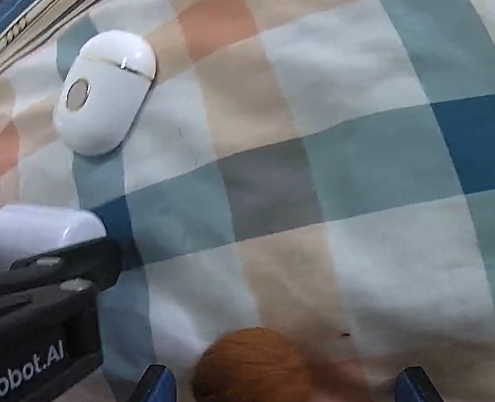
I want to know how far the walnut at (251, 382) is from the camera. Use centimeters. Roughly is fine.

11 cm

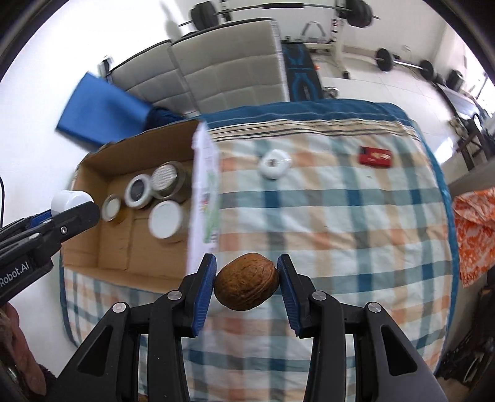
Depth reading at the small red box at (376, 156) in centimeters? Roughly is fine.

29 cm

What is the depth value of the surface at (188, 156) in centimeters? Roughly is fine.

36 cm

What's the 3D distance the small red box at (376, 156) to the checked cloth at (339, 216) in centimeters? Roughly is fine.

15 cm

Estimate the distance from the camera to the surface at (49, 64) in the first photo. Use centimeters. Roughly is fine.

19 cm

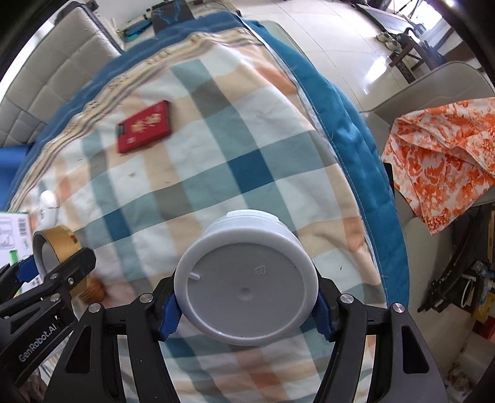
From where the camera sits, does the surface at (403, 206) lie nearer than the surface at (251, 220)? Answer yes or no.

no

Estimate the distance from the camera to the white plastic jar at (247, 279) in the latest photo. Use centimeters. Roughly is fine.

8 cm

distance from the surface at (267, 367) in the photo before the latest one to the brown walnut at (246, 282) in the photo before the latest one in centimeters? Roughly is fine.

27 cm

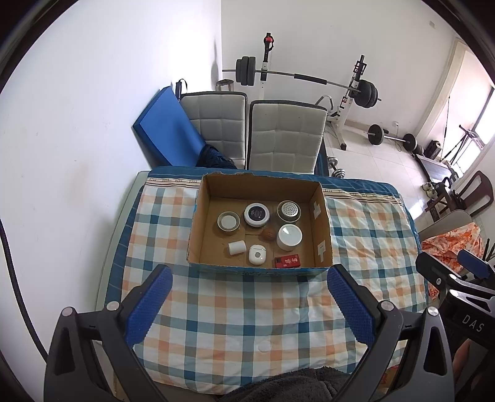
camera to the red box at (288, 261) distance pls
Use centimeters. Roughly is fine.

50 cm

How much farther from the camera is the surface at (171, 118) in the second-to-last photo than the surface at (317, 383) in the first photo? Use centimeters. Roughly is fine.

4 cm

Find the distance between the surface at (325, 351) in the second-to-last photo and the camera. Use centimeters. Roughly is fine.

15 cm

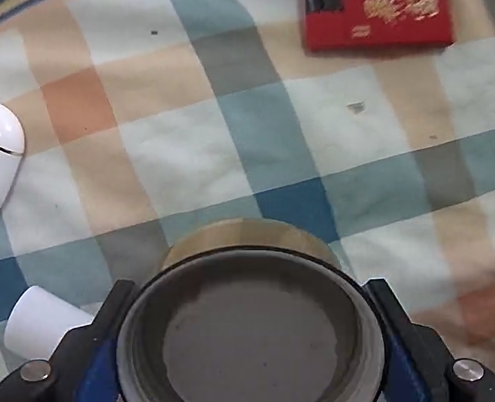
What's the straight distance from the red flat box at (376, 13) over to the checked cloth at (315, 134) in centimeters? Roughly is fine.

7 cm

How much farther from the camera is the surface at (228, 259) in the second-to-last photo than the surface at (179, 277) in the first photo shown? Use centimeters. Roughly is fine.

37 cm

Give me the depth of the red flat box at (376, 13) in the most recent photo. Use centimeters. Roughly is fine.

17 cm

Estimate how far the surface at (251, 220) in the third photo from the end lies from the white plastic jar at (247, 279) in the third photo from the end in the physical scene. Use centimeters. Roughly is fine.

3 cm

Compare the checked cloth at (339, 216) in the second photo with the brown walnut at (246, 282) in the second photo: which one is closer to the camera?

the brown walnut

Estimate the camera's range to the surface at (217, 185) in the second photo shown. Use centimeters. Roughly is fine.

33 cm

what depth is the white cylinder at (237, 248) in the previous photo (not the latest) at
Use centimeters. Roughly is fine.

50 cm

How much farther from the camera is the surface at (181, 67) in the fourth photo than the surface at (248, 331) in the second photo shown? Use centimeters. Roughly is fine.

58 cm

